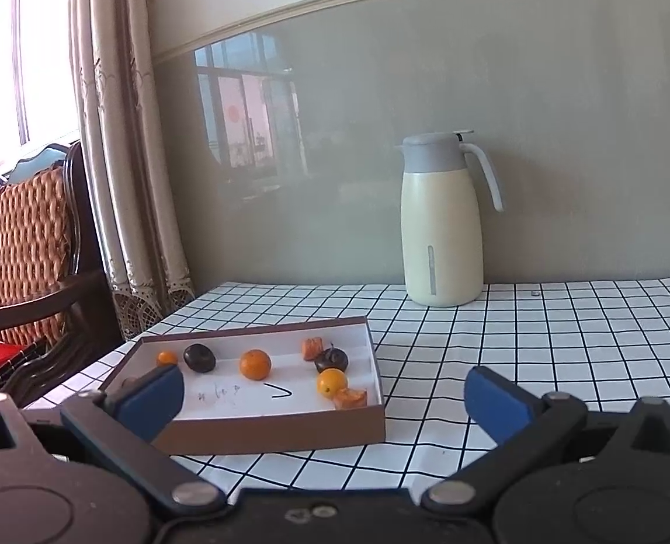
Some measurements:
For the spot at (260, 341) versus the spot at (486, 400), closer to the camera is the spot at (486, 400).
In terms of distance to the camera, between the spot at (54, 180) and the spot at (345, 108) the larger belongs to the spot at (54, 180).
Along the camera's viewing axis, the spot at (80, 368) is 0.907 meters out.
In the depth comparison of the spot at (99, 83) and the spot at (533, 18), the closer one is the spot at (533, 18).
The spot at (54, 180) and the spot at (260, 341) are 0.792 meters apart.
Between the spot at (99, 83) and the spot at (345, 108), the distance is 0.539 meters.
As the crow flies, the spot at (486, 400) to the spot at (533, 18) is 0.719 meters.
